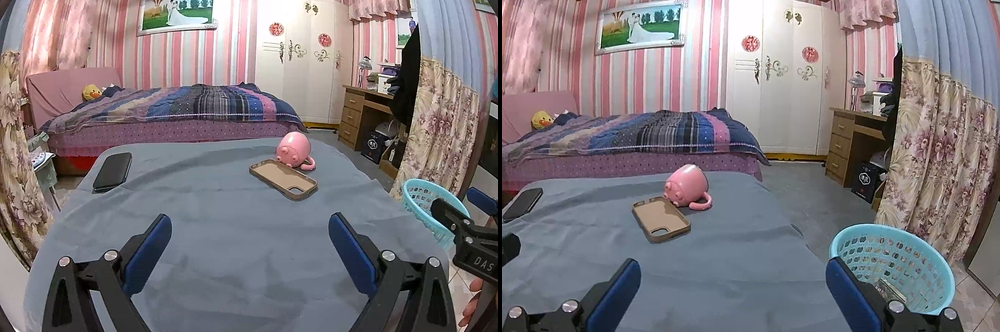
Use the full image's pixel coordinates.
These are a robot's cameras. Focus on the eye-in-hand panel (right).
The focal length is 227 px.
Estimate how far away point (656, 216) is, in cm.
41.6
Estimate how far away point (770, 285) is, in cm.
27.1
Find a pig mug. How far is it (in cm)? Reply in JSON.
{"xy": [687, 183], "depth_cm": 44.4}
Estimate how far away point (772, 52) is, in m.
2.26
